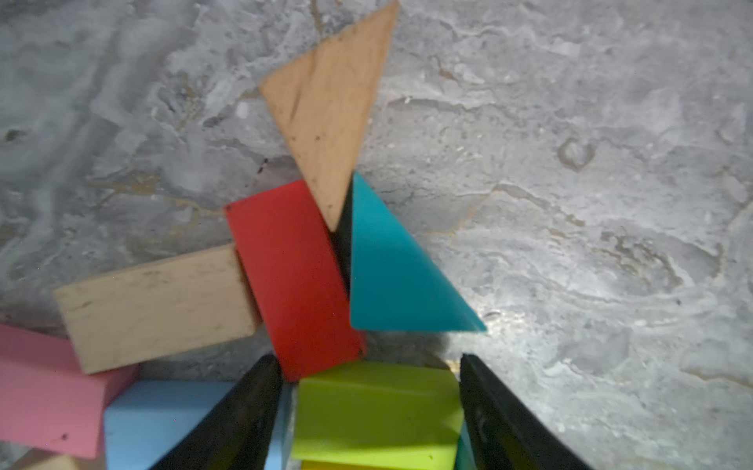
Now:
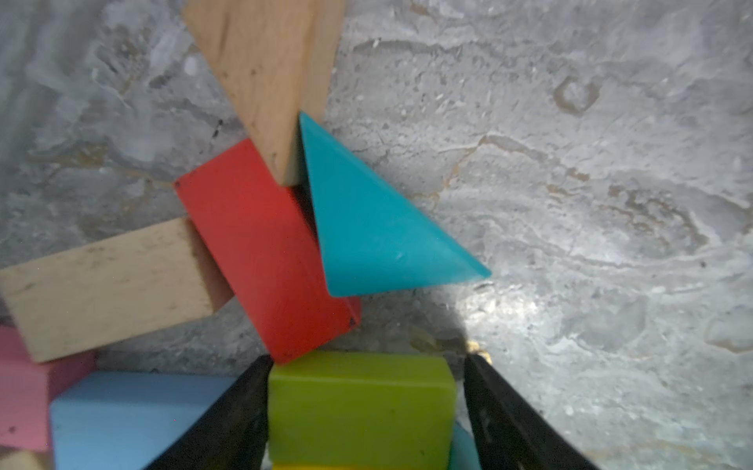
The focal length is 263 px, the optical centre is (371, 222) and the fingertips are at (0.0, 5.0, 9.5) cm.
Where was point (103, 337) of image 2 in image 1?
[151, 352]
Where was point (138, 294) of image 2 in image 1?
[187, 314]
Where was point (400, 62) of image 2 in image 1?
[427, 118]
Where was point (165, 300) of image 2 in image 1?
[212, 320]
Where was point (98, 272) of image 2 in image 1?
[153, 293]
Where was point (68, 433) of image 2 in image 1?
[118, 439]
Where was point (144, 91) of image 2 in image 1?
[198, 130]
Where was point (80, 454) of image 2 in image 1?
[127, 458]
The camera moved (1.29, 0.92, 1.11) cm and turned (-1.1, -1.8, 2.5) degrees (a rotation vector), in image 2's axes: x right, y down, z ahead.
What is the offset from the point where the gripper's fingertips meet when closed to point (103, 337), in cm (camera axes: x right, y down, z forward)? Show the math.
In image 1: (151, 352)
Lens distortion: small
Without the rotation = (151, 352) rotated by (1.1, 1.8, -2.5) degrees = (172, 352)
Parallax in x = 172 − 103 = 69 px
Pixels from centre = 172 − 371 = -199 px
Depth = (focal length × move right − pixels from centre × move ahead) / parallax = (263 × 1.29 − (-199) × 1.11) / 69 = (339.27 − (-220.89)) / 69 = 560.16 / 69 = 8.1 cm
Right of the camera ≈ -8.3 cm
Down from the camera ≈ 3.4 cm
From the fingertips = (right, down, depth) − fingertips = (-8.3, 3.4, 8.1) − (0.0, 5.0, 9.5) = (-8.3, -1.6, -1.4) cm
Between the fingers? no
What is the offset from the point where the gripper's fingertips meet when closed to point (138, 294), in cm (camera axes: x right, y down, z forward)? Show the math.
In image 1: (187, 314)
Lens distortion: small
Without the rotation = (187, 314) rotated by (1.1, 1.8, -2.5) degrees = (204, 314)
Parallax in x = 204 − 138 = 66 px
Pixels from centre = 204 − 371 = -167 px
Depth = (focal length × move right − pixels from centre × move ahead) / parallax = (263 × 1.29 − (-167) × 1.11) / 66 = (339.27 − (-185.37)) / 66 = 524.64 / 66 = 7.9 cm
Right of the camera = (x − centre x) × depth / focal length = (138 − 371) × 7.9 / 263 = -7.0 cm
Down from the camera = (y − centre y) × depth / focal length = (294 − 222) × 7.9 / 263 = 2.2 cm
From the fingertips = (right, down, depth) − fingertips = (-7.0, 2.2, 7.9) − (0.0, 5.0, 9.5) = (-7.0, -2.8, -1.6) cm
Between the fingers? no
